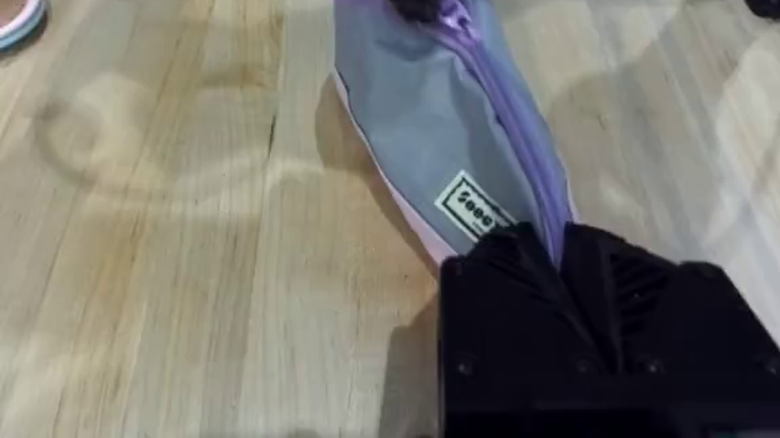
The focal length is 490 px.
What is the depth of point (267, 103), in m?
0.297
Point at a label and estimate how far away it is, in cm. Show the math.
Position in the image: (478, 205)
Endpoints: (457, 226), (487, 196)
Apparent size = √((487 - 457)² + (226 - 196)²) = 42 px
Real size ≈ 1.7 cm
Depth = focal length × real size / apparent size = 490 × 1.7 / 42 = 19.8 cm
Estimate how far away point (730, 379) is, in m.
0.114
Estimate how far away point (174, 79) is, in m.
0.296
